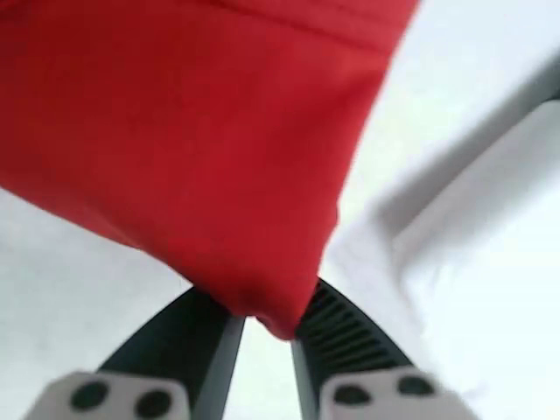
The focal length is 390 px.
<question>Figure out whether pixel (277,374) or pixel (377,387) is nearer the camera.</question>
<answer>pixel (377,387)</answer>
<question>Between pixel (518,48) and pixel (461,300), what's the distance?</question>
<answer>0.087 m</answer>
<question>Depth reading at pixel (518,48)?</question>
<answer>0.133 m</answer>
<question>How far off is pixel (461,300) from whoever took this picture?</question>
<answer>0.127 m</answer>
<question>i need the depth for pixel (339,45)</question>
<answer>0.121 m</answer>
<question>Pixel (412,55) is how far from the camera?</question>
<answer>0.128 m</answer>
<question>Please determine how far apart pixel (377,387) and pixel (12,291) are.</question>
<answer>0.117 m</answer>
